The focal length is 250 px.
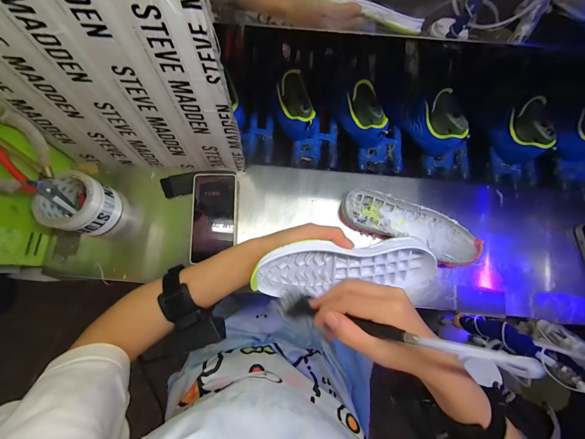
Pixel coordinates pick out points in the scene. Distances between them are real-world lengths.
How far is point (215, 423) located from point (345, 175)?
418 mm

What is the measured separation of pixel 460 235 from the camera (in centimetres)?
46.5

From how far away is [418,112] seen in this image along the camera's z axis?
1.643 feet

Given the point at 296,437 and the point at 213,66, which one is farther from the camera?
the point at 213,66

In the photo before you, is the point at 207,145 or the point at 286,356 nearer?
the point at 207,145

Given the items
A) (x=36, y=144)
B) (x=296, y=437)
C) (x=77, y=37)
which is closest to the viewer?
(x=296, y=437)

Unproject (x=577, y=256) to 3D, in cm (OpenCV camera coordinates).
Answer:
(51.9, 6.8, 46.5)

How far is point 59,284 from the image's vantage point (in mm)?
531

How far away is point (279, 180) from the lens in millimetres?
500

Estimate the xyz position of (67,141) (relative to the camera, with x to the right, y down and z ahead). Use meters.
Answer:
(-0.382, -0.133, 0.433)

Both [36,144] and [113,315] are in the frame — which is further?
[36,144]

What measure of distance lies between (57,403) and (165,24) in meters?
0.349

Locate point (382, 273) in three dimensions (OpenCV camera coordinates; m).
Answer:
(0.120, 0.072, 0.341)

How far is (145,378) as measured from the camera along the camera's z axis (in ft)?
1.452

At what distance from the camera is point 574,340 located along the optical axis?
378mm

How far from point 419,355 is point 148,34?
409 millimetres

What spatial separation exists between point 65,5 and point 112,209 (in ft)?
0.984

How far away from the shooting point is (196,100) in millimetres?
334

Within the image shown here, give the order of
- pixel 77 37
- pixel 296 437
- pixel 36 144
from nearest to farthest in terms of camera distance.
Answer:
pixel 296 437
pixel 77 37
pixel 36 144

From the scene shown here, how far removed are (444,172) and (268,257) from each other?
449 mm

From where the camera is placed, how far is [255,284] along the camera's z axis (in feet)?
0.993

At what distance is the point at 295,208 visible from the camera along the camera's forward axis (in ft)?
1.583

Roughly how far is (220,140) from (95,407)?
1.151ft
